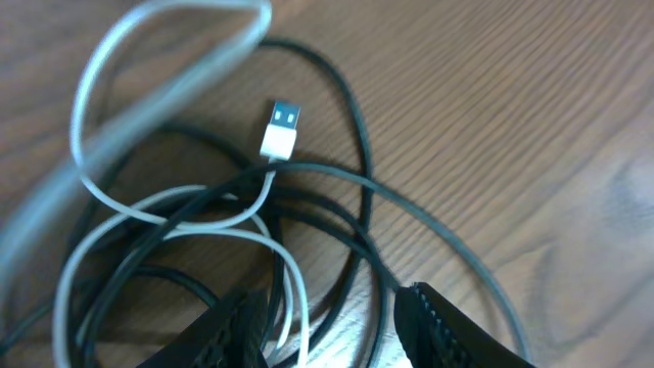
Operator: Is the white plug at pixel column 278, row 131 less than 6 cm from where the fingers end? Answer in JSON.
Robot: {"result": false}
